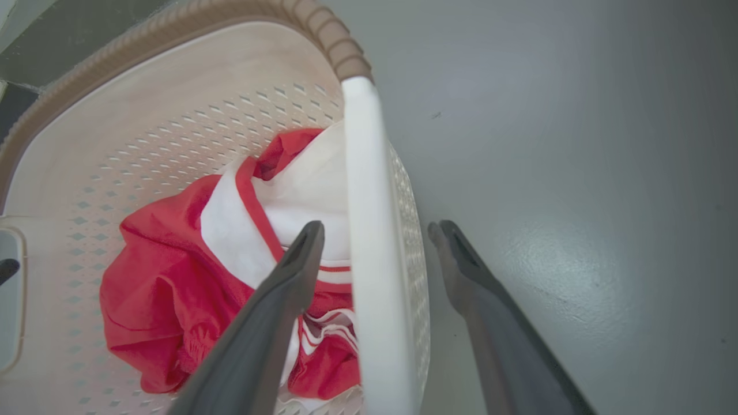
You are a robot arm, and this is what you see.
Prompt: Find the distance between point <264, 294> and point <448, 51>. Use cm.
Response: 22.6 centimetres

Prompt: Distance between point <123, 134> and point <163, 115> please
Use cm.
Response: 3.5 centimetres

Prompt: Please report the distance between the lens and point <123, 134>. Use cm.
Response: 17.8 centimetres

